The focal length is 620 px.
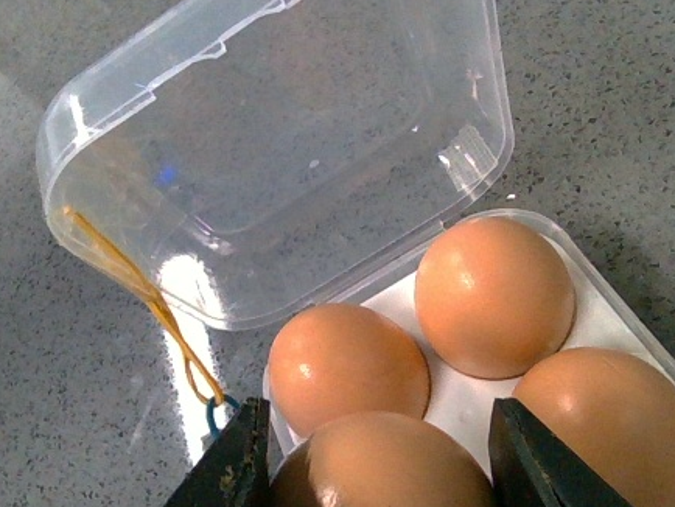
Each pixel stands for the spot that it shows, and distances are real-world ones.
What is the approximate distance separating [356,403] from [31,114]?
1.159ft

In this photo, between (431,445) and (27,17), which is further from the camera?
(27,17)

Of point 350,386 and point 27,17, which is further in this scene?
point 27,17

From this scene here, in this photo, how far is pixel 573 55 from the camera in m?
0.254

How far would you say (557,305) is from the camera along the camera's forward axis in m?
0.152

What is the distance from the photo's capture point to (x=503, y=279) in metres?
0.149

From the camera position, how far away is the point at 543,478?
0.077 meters

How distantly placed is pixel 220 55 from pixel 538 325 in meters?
0.096

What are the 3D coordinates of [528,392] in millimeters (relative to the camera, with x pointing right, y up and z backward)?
(43, -31, -139)

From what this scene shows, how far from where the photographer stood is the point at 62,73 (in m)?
0.416

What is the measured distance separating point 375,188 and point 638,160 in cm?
9.3

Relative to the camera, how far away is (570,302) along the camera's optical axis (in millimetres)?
156

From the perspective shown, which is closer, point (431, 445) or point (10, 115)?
point (431, 445)

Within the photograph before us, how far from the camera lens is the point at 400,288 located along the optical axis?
17.6 centimetres

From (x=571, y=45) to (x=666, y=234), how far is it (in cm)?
9.7

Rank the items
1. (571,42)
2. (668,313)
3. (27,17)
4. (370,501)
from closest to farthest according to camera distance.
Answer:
(370,501), (668,313), (571,42), (27,17)

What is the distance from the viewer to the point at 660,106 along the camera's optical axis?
22.6 centimetres

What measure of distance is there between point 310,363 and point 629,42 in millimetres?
187

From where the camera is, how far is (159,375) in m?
0.250

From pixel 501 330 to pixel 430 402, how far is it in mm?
28

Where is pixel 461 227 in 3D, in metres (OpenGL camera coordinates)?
(0.032, 0.007, -0.162)

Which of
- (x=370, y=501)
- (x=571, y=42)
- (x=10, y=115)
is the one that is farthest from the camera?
(x=10, y=115)

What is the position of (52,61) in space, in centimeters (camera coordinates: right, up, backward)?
(-20.1, 13.5, -43.2)
